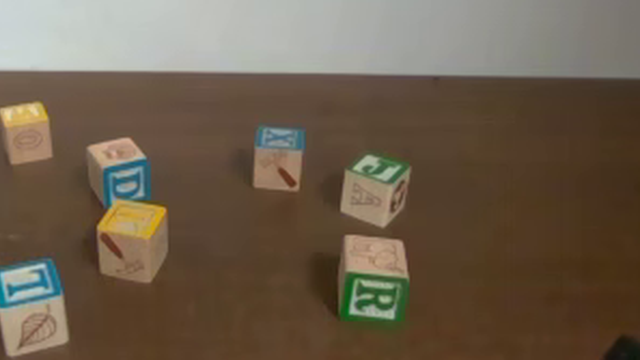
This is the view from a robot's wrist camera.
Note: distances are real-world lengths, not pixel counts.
- the point at <339, 283> / the point at <291, 37> distance: 0.32 m.
- depth order the point at <485, 42> vs the point at <613, 186> - farther: The point at <485, 42>.
- sensor-to-point at <291, 37> distance: 0.62 m.
- depth at the point at <569, 203>: 0.48 m.
- the point at <339, 283> distance to camera: 0.36 m.
- straight-line distance the point at <485, 42> to the point at <569, 203>: 0.21 m.
